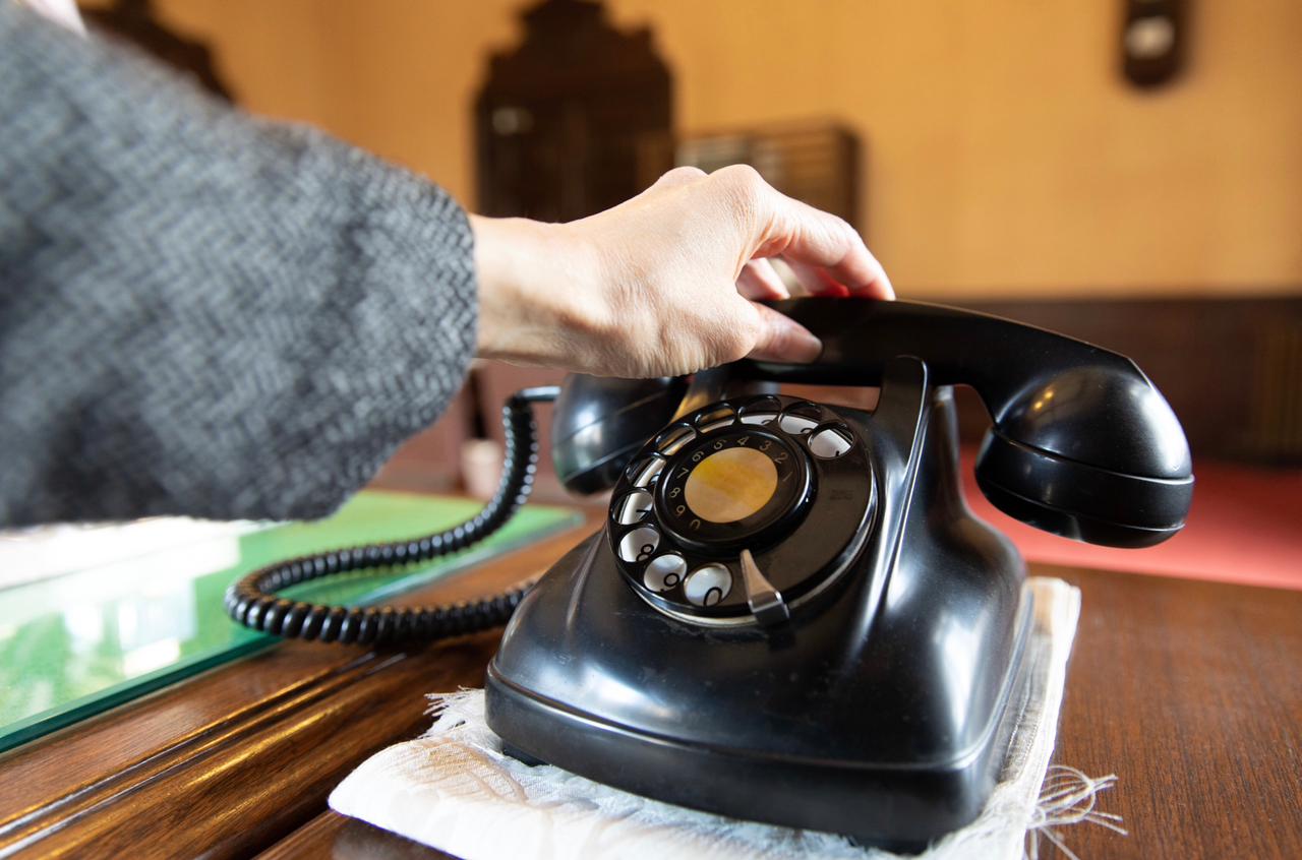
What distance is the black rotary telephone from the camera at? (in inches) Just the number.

15.3

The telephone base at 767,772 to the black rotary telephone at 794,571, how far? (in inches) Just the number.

2.8

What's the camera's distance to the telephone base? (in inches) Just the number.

13.5

